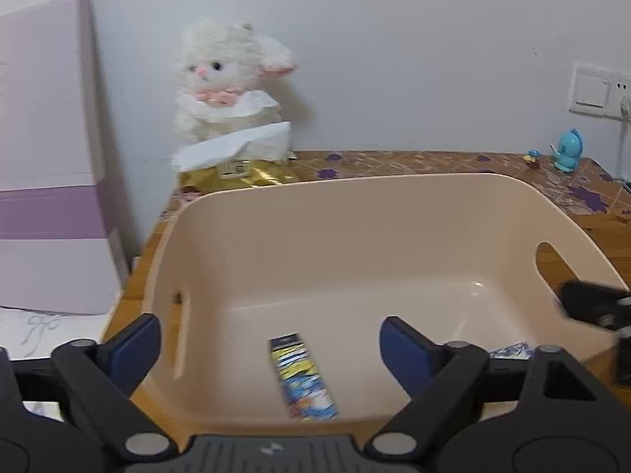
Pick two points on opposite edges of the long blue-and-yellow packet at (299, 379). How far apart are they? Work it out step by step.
True size ~ 3.0 cm
Endpoints: (280, 389), (318, 371)
Apparent size = sqrt((318 - 280)**2 + (389 - 371)**2) = 42 px
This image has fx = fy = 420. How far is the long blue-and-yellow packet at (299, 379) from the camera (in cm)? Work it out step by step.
Distance from the camera = focal length * true size / apparent size = 420 * 3.0 / 42 = 30.0 cm
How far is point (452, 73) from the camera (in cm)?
58.1
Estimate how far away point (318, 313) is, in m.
0.36
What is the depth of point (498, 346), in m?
0.31
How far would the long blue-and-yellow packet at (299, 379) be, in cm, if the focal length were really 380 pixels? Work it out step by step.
Distance from the camera = focal length * true size / apparent size = 380 * 3.0 / 42 = 27.1 cm
